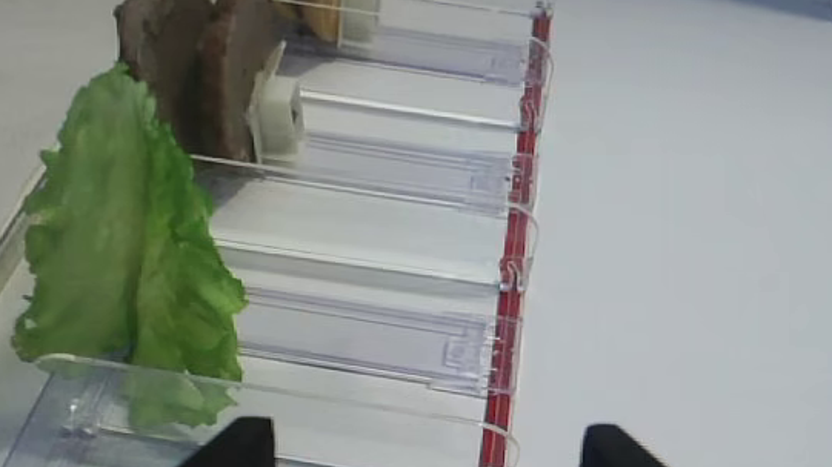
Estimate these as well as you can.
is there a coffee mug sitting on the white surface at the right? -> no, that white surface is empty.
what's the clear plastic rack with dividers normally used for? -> it's used for holding and separating items in rows.
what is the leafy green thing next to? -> the brown slabs
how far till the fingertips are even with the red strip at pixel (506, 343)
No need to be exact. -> 20 centimetres
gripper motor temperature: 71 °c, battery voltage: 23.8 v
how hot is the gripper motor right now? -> 71 °c
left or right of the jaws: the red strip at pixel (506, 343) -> right
